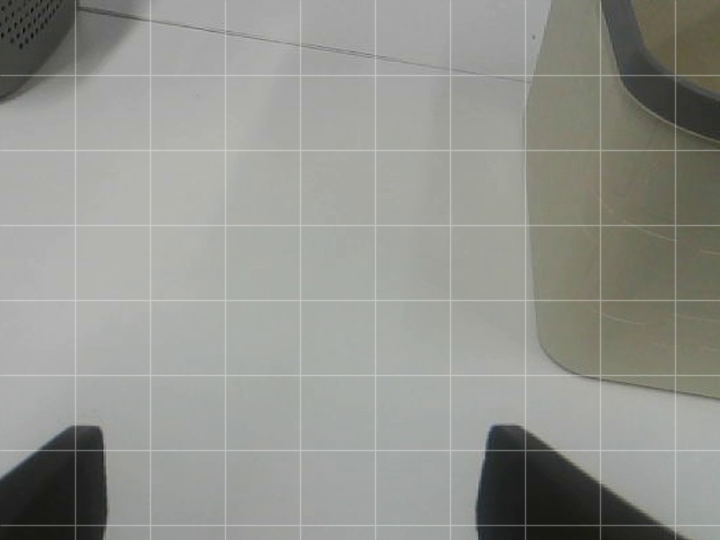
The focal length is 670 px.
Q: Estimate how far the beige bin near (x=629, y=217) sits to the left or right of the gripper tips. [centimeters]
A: About 13.6 cm right, I think.
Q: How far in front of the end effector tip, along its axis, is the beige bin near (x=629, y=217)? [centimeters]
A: That'd be 15.7 cm.
